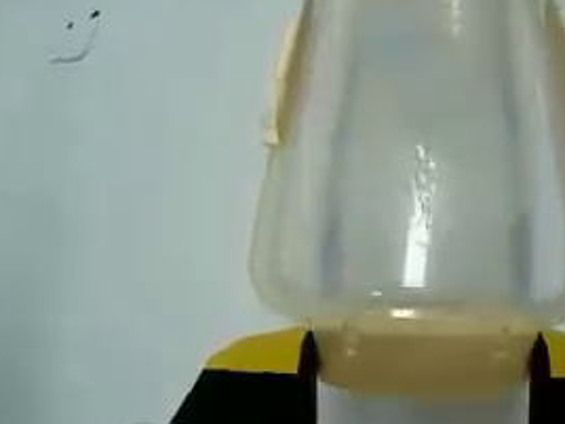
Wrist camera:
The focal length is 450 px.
pixel [45, 190] depth estimate (centimetres): 33.8
measured depth of pixel [180, 317] (centimetres): 26.5
pixel [211, 334] depth from viewpoint (centimetres): 25.5
